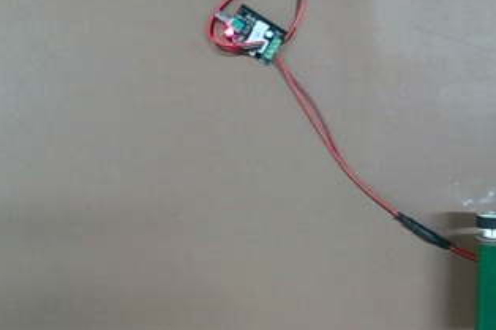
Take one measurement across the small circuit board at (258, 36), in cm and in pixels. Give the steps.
True size ≈ 5.2 cm
Opposite edges: (230, 19), (278, 49)
Size in the image = √((278 − 230)² + (49 − 19)²) = 57 px
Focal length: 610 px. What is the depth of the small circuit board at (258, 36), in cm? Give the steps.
Distance = focal length × true size ÷ size in the image = 610 × 5.2 ÷ 57 = 55.6 cm
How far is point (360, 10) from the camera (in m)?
0.565
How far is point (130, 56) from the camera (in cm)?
56.9
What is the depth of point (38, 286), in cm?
60.5
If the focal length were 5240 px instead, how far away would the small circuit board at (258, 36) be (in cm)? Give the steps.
Distance = focal length × true size ÷ size in the image = 5240 × 5.2 ÷ 57 = 478.0 cm
